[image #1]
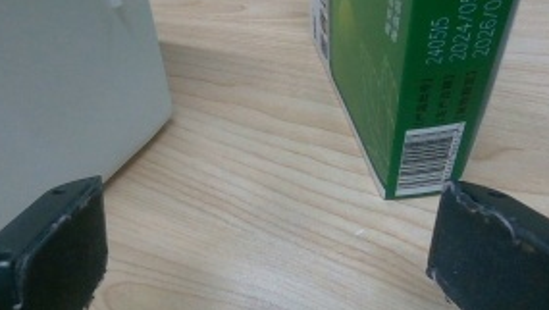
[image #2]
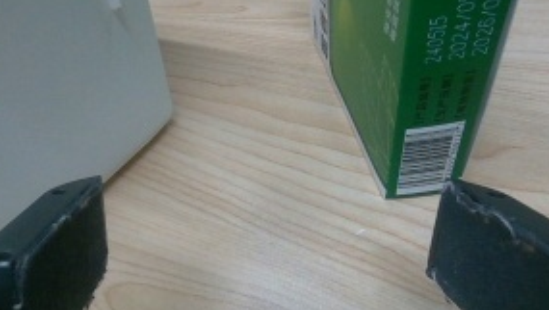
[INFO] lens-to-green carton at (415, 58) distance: 13 centimeters.
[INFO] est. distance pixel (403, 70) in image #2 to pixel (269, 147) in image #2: 8 centimeters.
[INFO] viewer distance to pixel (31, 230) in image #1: 7 centimeters.
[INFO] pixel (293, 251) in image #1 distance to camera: 15 centimeters.
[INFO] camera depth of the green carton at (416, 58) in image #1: 13 centimeters.
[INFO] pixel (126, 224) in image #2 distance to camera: 16 centimeters.
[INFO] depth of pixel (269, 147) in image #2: 19 centimeters.
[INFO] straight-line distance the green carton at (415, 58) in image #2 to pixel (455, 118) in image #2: 3 centimeters.
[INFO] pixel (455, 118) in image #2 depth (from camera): 14 centimeters.
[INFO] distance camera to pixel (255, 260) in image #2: 15 centimeters.
